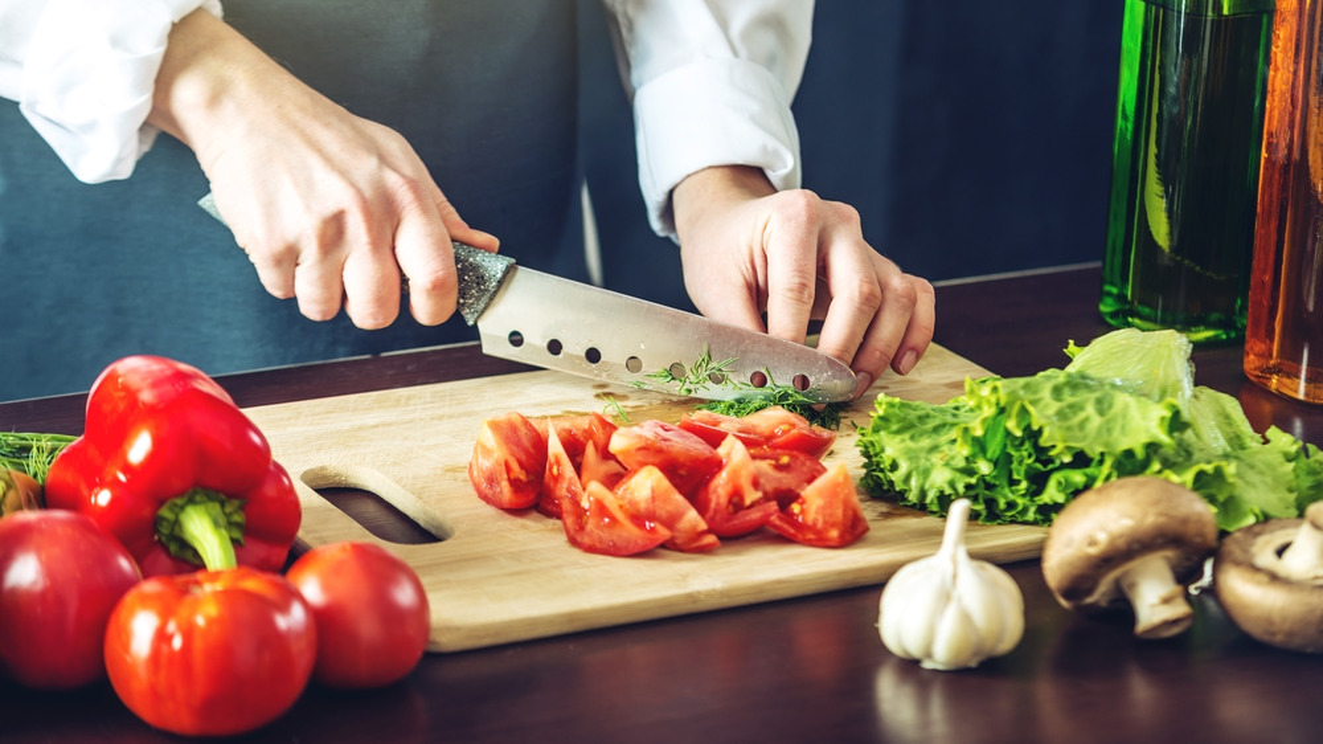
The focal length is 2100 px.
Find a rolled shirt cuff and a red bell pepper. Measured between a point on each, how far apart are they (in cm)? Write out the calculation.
Rolled shirt cuff: at (712, 129), depth ~ 118.2 cm
Red bell pepper: at (175, 473), depth ~ 76.4 cm
Difference across the image ~ 26.9 cm
Depth difference = 118.2 - 76.4 = 41.8 cm
Total distance = sqrt(difference across the image**2 + depth difference**2) = sqrt(26.9**2 + 41.8**2) = 49.7 cm
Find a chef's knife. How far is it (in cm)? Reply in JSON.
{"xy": [627, 338], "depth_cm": 101.5}
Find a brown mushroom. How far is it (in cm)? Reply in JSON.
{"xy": [1131, 551], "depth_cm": 73.4}
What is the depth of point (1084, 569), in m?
0.745
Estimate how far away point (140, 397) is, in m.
0.785
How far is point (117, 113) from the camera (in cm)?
98.1
